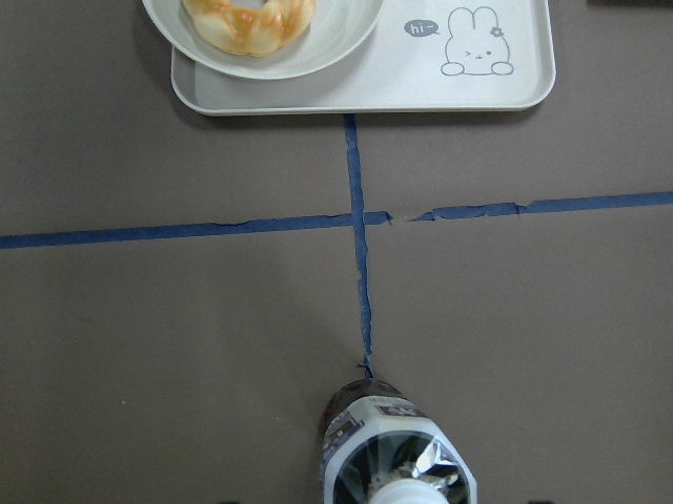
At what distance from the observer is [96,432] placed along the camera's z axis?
0.353 m

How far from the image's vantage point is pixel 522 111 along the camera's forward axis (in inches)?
15.74

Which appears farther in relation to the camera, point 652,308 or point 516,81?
point 516,81

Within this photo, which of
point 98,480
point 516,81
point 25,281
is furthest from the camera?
point 516,81

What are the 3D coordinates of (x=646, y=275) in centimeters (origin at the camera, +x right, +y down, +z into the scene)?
(24.0, 2.0, 37.8)

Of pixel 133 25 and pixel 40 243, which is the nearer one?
pixel 40 243

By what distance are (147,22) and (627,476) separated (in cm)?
51.8

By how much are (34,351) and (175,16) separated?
281 millimetres

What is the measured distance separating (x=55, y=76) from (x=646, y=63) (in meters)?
0.494

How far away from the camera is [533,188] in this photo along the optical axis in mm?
389

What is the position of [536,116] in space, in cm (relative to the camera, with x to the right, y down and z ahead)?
(16.3, -11.1, 39.9)

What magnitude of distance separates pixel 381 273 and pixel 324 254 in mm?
46

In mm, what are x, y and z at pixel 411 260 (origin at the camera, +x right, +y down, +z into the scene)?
(57, 8, 377)

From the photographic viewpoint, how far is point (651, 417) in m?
0.360

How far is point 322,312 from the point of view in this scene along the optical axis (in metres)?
0.370

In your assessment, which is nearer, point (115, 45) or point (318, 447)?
point (318, 447)

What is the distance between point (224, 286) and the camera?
0.372 meters

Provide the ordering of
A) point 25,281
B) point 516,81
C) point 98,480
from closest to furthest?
point 98,480, point 25,281, point 516,81

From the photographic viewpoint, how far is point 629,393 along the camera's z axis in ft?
1.192

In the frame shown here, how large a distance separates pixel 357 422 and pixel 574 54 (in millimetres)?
367

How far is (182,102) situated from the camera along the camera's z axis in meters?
0.397

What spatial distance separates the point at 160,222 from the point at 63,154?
9.7 centimetres

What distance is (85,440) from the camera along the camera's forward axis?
352 mm
